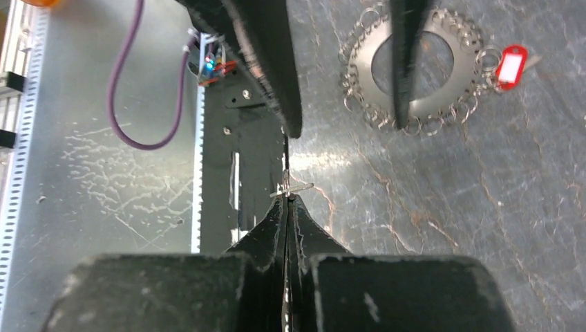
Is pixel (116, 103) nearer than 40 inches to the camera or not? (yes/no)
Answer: yes
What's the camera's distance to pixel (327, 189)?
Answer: about 13 inches
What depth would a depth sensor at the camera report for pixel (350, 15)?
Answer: about 14 inches
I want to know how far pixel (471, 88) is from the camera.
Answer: about 12 inches
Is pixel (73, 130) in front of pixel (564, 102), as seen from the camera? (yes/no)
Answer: no
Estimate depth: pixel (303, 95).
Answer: about 14 inches
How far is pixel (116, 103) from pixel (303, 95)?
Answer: about 12 inches
